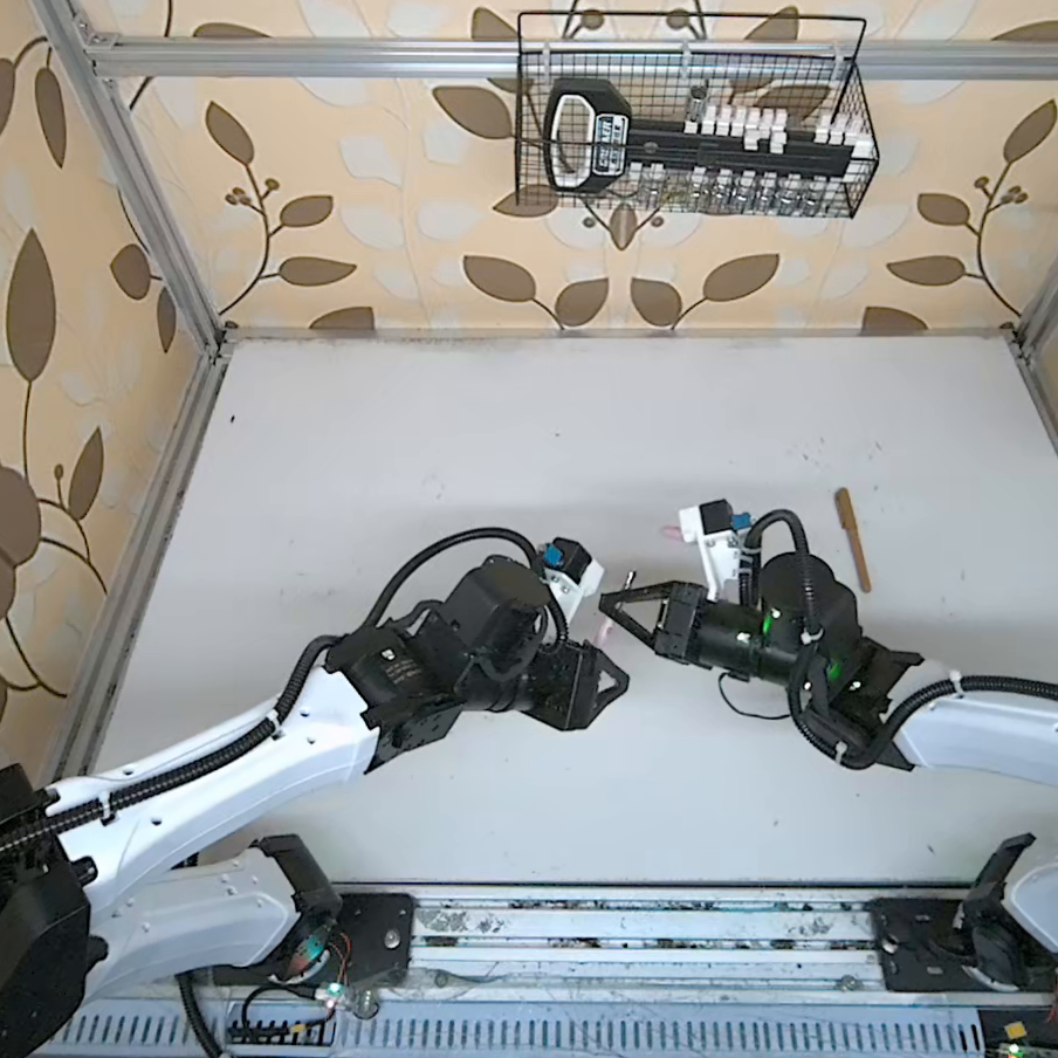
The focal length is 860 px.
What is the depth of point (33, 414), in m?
0.88
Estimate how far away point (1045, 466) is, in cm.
109.0
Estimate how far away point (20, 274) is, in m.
0.85
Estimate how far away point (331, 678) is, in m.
0.56
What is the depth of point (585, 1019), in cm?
71.7
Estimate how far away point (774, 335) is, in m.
1.24
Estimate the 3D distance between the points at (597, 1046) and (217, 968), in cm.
32.0
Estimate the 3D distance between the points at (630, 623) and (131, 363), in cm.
71.4
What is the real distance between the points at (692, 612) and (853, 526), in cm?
38.7
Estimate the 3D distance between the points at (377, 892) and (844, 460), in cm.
71.2
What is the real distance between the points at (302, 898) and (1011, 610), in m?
0.77
